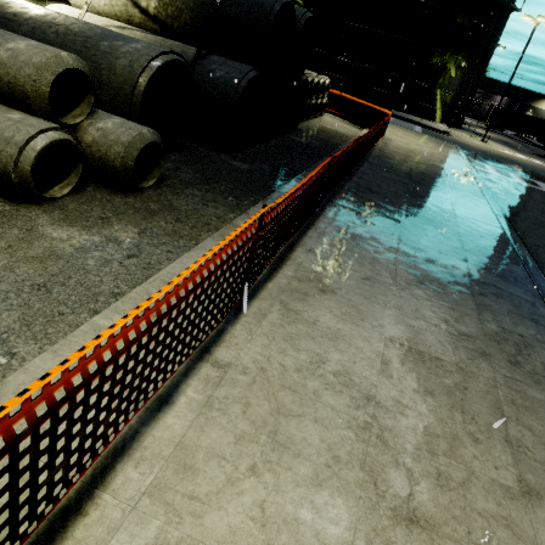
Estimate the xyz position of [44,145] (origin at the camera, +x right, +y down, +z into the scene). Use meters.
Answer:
(-2.71, -1.55, 4.88)

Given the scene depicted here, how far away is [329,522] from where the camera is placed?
256cm

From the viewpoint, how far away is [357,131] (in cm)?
1738

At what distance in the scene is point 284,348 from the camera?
149 inches

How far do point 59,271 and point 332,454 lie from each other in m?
3.18

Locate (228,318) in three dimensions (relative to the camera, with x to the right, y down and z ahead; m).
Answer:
(-0.41, 0.43, 3.97)

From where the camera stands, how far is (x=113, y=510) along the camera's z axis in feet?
7.92

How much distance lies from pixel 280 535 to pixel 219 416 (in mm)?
868

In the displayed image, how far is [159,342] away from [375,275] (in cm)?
358

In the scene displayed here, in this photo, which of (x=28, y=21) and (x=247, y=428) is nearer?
(x=247, y=428)

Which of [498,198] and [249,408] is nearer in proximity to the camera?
[249,408]

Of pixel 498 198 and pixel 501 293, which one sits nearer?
pixel 501 293

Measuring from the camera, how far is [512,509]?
2868mm

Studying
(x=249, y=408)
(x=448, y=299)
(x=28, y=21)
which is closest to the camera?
(x=249, y=408)

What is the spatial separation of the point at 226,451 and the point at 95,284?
230cm

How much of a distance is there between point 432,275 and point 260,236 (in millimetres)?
3333

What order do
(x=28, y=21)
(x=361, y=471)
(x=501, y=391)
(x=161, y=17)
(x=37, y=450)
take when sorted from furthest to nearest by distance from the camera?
1. (x=161, y=17)
2. (x=28, y=21)
3. (x=501, y=391)
4. (x=361, y=471)
5. (x=37, y=450)

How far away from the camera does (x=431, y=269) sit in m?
6.04

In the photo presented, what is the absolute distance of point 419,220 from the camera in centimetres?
798

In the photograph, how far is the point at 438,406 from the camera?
356 centimetres

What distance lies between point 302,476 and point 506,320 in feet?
13.0

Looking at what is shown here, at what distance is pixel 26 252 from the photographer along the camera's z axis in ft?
14.4

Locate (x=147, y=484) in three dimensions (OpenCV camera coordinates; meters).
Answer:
(-0.71, 1.24, 2.55)
